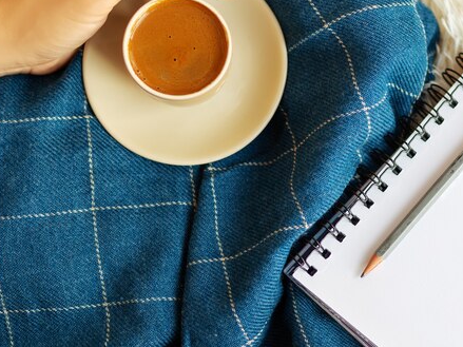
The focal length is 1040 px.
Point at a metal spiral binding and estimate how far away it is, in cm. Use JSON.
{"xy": [417, 128], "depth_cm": 62.5}
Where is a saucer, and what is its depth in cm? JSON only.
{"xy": [190, 119], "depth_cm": 61.9}
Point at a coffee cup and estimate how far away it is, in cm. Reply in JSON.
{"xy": [177, 47], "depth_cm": 60.2}
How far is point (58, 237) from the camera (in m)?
0.618
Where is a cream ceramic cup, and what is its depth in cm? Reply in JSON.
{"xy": [164, 95], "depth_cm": 58.4}
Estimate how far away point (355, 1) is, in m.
0.617
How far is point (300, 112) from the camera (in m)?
0.626
